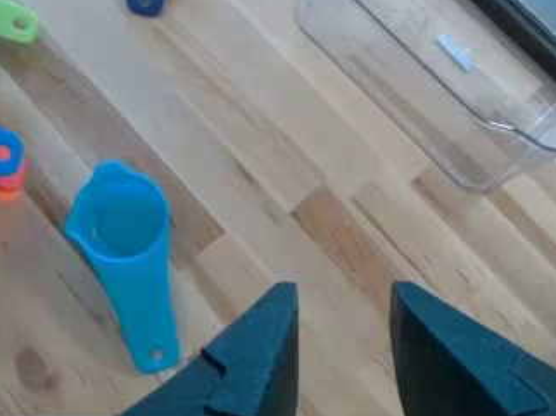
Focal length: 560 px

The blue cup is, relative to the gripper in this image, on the left.
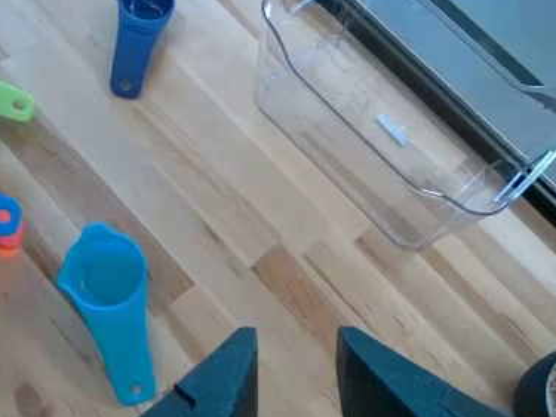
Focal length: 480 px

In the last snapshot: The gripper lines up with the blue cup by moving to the left.
